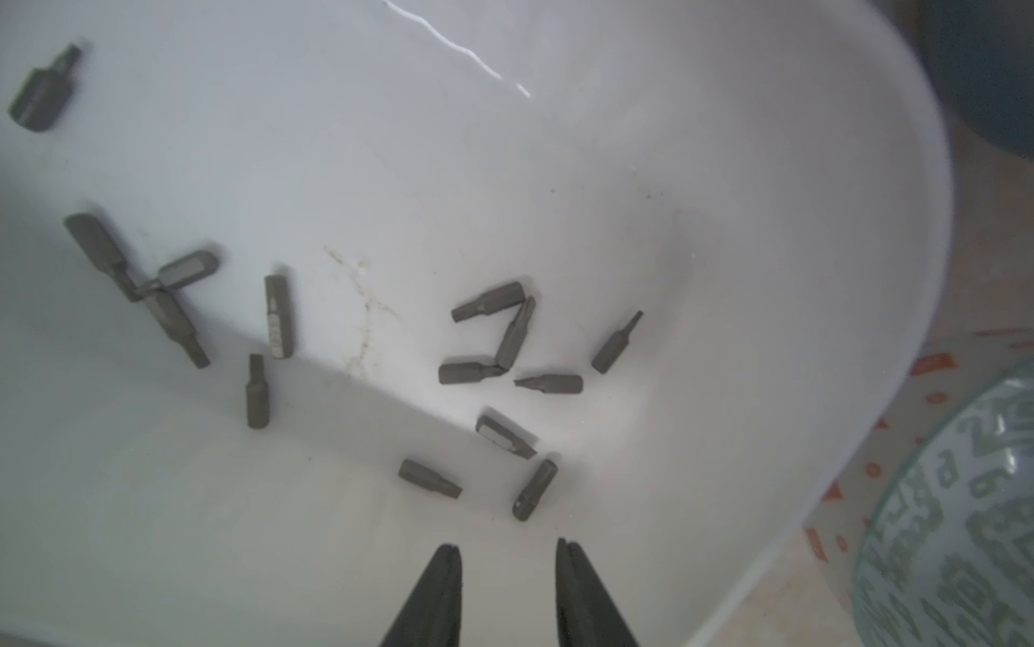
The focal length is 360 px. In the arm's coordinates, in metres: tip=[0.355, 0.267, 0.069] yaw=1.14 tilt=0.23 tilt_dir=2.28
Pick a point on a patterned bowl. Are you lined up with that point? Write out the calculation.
Patterned bowl: pixel (938, 367)
Where the gripper would land: (513, 447)
Gap right in the picture: about 0.124 m
Gap up in the picture: about 0.039 m
Picture right, in the arm's axes = (cos(yaw), sin(yaw)) = (cos(1.14), sin(1.14)) = (0.418, 0.909)
Picture up, in the arm's axes = (-sin(yaw), cos(yaw)) = (-0.909, 0.418)
Move = gap right * picture right + gap up * picture up = 0.124 * (0.418, 0.909) + 0.039 * (-0.909, 0.418) = (0.016, 0.129) m
Goal = tip + move = (0.355, 0.267) + (0.016, 0.129) = (0.371, 0.396) m
Distance to move = sqrt(0.016^2 + 0.129^2) = 0.130 m
Lined up (within 0.02 m)? 0.130 >= 0.02, so no
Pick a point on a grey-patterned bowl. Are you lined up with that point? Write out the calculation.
Grey-patterned bowl: pixel (928, 549)
Where the gripper would land: (513, 447)
Gap right in the picture: about 0.174 m
Gap up in the picture: about -0.043 m
Picture right, in the arm's axes = (cos(yaw), sin(yaw)) = (cos(1.14), sin(1.14)) = (0.418, 0.909)
Picture up, in the arm's axes = (-sin(yaw), cos(yaw)) = (-0.909, 0.418)
Move = gap right * picture right + gap up * picture up = 0.174 * (0.418, 0.909) + (-0.043) * (-0.909, 0.418) = (0.112, 0.140) m
Goal = tip + move = (0.355, 0.267) + (0.112, 0.140) = (0.467, 0.407) m
Distance to move = sqrt(0.112^2 + 0.140^2) = 0.179 m
Lined up (within 0.02 m)? 0.179 >= 0.02, so no
